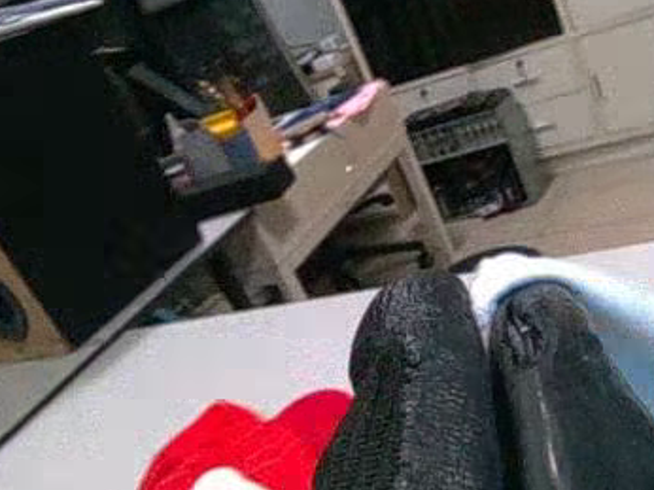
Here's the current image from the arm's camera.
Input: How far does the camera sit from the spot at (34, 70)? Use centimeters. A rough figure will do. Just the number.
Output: 91
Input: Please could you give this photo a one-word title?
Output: Workspace
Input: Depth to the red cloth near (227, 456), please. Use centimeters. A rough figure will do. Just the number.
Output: 53
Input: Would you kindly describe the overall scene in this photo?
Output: Two black gripper fingers reach over a white tabletop, with a pale blue and white fabric-like item by their tips and a bright red item nearby. Behind them is a tilted view of a room with a desk holding an organizer full of stationery, a large dark screen-like panel, and pale cabinets with drawers.
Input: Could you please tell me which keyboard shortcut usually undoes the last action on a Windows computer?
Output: Ctrl + Z
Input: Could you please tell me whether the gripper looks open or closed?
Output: Closed, or nearly so
